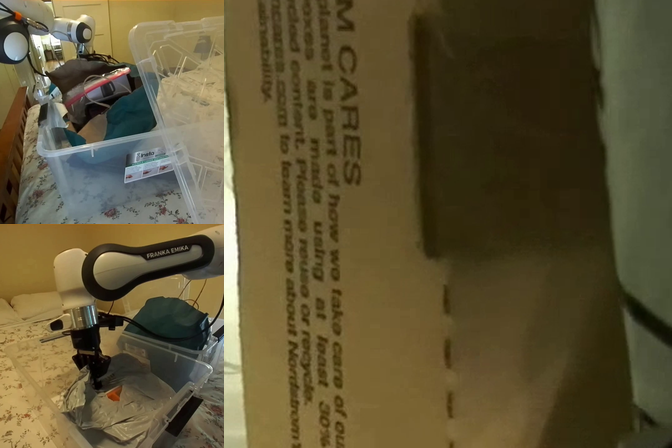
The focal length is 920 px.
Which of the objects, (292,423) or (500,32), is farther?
(292,423)

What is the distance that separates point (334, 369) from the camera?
0.785 ft

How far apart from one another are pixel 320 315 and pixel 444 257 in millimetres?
55

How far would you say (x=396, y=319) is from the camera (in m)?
0.214

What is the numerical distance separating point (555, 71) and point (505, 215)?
31 mm

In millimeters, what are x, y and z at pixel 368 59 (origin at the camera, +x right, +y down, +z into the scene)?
(-16, -35, 208)

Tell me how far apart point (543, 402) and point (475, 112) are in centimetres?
6.4

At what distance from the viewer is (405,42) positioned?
0.645 ft

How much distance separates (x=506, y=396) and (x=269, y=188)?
0.091 metres

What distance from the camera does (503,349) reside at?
19.8 cm

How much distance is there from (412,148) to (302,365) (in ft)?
0.271

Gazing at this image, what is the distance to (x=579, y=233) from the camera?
0.191 m

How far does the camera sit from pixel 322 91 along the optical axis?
0.225 meters

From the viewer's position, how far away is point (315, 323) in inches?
9.55

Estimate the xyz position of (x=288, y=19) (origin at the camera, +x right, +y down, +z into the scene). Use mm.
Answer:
(-37, -48, 233)

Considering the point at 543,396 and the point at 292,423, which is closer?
the point at 543,396

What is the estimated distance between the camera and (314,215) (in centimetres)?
23.5

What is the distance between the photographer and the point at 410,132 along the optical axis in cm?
19.9

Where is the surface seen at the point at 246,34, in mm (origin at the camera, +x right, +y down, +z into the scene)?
(-50, -48, 251)

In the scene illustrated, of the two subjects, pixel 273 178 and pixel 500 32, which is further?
pixel 273 178
